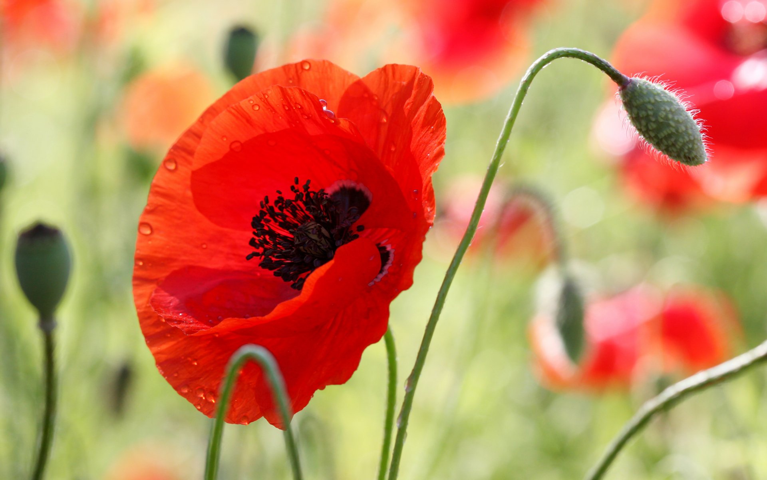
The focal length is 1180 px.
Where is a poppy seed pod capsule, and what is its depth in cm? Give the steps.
Position in the image: (43, 268)
Edge pixels: (40, 223), (47, 323)
Span in pixels = √((47 - 40)² + (323 - 223)²) = 100 px
Physical span ≈ 1.8 cm
Distance = focal length · physical span / span in pixels = 1180 · 1.8 / 100 = 21.2 cm
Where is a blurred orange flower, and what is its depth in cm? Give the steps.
Position in the image: (639, 339)
Edge pixels: (535, 360), (736, 319)
Span in pixels = √((736 - 535)² + (360 - 319)²) = 205 px
Physical span ≈ 5.8 cm
Distance = focal length · physical span / span in pixels = 1180 · 5.8 / 205 = 33.4 cm
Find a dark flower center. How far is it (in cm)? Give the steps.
Position in the image: (306, 229)
Edge pixels: (247, 258), (371, 195)
Span in pixels = √((371 - 247)² + (258 - 195)²) = 139 px
Physical span ≈ 2.7 cm
Distance = focal length · physical span / span in pixels = 1180 · 2.7 / 139 = 22.9 cm
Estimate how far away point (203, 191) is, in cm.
20.9
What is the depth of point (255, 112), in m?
0.20
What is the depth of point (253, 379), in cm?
19.5
